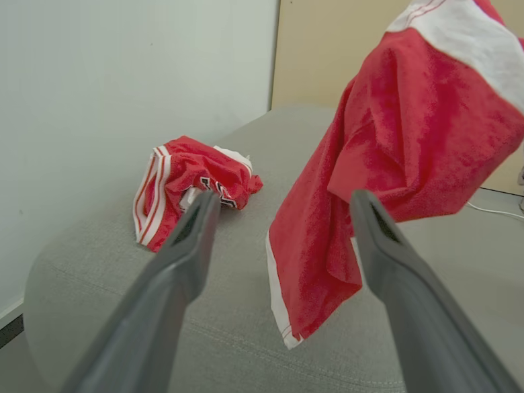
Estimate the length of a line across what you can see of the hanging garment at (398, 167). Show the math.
Actual span ≈ 9.2 cm
Edge pixels: (336, 109), (449, 214)
Apparent span = √((449 - 336)² + (214 - 109)²) = 154 px
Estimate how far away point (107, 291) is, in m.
0.392
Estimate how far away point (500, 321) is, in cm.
78.6
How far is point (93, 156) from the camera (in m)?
0.755
